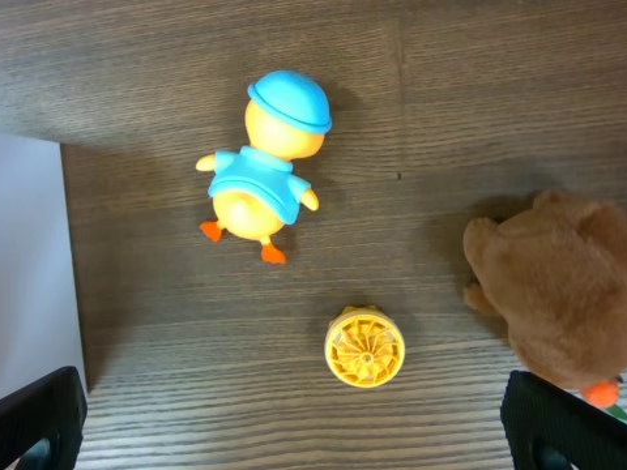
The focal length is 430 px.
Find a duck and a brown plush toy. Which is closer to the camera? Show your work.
Duck: at (257, 195), depth: about 24.4 cm
Brown plush toy: at (563, 261), depth: about 20.7 cm
Compare the depths: 20.7 < 24.4
Closer: brown plush toy
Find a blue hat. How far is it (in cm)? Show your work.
Pixel: (290, 97)
Endpoints: (258, 81), (329, 116)
Size in the image = sqrt((329 - 258)^2 + (116 - 81)^2) = 79 px
True size: about 4.6 cm
Depth = focal length * true size / size in the image = 430 * 4.6 / 79 = 25.0 cm
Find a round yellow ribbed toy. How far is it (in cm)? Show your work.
Pixel: (366, 344)
Endpoints: (365, 307), (365, 387)
Size in the image = 387 - 307 = 80 px
True size: about 5.3 cm
Depth = focal length * true size / size in the image = 430 * 5.3 / 80 = 28.5 cm
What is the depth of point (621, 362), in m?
0.21
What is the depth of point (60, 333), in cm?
28.8
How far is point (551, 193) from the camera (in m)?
0.27
